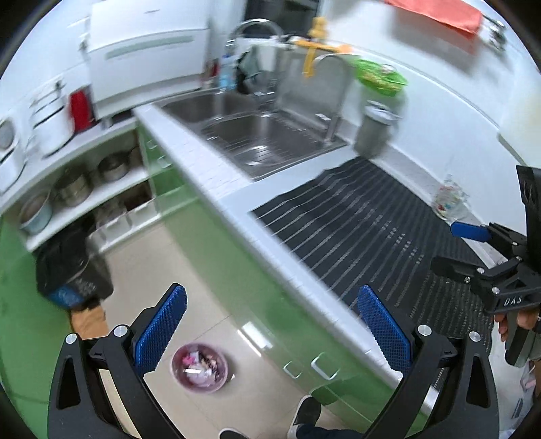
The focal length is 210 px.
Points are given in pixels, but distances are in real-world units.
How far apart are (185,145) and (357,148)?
1.622 feet

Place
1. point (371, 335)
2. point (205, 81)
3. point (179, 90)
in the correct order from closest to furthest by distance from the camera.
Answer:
point (371, 335), point (179, 90), point (205, 81)

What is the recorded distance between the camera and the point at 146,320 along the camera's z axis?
7.1 cm

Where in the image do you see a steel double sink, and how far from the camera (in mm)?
(257,134), 723 mm

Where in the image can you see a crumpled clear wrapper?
(451,199)

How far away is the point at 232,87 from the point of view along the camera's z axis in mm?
852

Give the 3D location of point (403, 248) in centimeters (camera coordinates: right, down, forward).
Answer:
(25.8, 3.9, 35.2)

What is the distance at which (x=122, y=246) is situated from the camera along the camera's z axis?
3.657ft

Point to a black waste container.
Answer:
(73,274)

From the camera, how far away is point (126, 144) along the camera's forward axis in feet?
3.22

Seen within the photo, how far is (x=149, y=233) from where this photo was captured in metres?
1.23

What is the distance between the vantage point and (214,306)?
1.02 meters

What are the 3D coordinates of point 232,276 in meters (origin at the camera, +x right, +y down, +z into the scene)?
(-0.107, 0.128, 0.543)

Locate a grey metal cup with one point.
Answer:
[377,129]

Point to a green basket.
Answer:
(379, 75)

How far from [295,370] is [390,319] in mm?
734

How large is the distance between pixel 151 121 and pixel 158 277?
0.86m

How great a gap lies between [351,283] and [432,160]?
0.50m

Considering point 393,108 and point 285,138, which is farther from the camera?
point 285,138

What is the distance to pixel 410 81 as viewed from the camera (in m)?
0.39

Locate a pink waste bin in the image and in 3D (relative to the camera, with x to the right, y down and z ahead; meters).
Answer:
(200, 368), at (-0.311, 0.600, 0.703)

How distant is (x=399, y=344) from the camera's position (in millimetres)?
62

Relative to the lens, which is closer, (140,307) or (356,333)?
(356,333)
